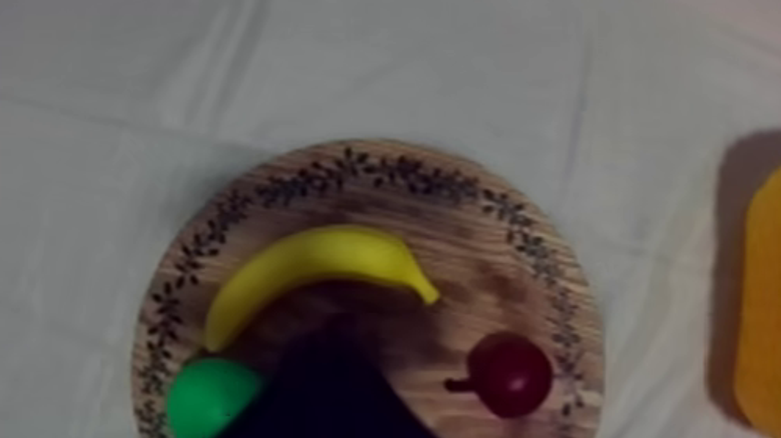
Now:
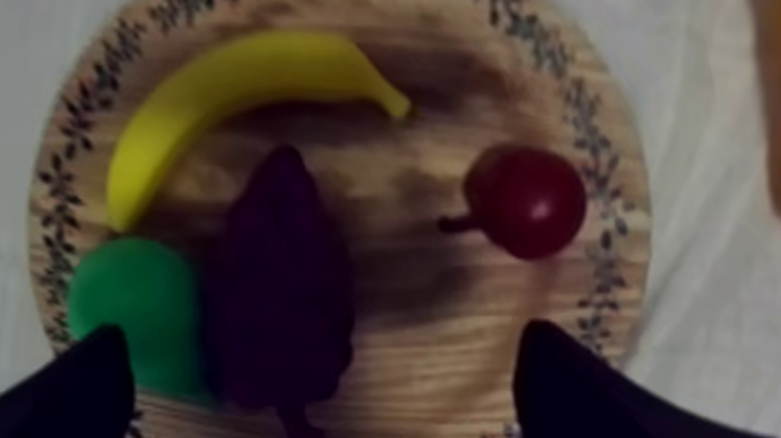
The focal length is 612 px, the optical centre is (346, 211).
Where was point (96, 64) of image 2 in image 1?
[209, 220]
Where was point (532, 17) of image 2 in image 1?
[538, 240]
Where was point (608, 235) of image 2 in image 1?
[567, 406]
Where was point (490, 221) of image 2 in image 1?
[482, 387]
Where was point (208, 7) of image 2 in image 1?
[302, 194]
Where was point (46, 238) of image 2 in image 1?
[149, 343]
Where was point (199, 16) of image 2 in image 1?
[294, 200]
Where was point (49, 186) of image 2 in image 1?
[158, 305]
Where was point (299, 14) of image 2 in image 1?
[368, 212]
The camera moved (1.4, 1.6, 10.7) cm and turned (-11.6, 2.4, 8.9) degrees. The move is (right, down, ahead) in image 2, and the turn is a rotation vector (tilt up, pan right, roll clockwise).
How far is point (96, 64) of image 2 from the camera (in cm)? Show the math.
Same point in image 1: (209, 220)
Lens distortion: too large to triangulate
Estimated depth ≈ 28.2 cm
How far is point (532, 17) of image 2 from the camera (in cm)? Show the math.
Same point in image 1: (538, 240)
Lens distortion: too large to triangulate
Estimated depth ≈ 26.8 cm
